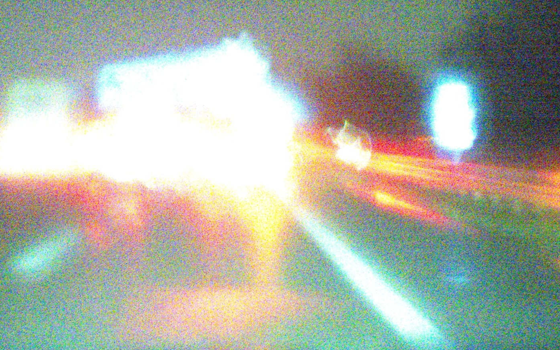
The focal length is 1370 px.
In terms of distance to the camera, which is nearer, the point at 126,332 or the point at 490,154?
the point at 126,332

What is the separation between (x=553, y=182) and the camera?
38.7 m

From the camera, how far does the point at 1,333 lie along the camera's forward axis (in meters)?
10.5

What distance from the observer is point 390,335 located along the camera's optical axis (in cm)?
1058

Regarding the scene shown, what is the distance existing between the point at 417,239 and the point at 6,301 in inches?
1065

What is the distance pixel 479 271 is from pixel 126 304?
27.7 m

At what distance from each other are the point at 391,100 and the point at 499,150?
11.0ft

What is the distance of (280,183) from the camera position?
112 ft

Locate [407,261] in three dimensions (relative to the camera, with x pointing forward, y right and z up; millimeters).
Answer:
(39339, 3652, -2458)

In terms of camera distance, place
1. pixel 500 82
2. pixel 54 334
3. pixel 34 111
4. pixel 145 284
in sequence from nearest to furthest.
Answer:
pixel 54 334
pixel 145 284
pixel 500 82
pixel 34 111

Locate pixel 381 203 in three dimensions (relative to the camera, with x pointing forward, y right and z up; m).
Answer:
(39.50, 2.93, -0.82)

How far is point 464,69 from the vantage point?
3909 centimetres

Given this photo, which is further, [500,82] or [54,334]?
[500,82]

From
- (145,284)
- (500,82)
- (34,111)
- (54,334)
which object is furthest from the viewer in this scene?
(34,111)

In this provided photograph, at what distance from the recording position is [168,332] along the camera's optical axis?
1087 cm

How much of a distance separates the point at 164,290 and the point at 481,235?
26061 mm

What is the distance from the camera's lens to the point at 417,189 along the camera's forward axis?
39.4 meters

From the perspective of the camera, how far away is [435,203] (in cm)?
3927

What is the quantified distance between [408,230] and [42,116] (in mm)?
23302

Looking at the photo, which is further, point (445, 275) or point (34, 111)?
point (34, 111)

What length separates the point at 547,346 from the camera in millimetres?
10231

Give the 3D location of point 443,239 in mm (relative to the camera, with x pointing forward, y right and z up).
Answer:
(39299, 4680, -1828)

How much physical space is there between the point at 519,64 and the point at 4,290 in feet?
89.8
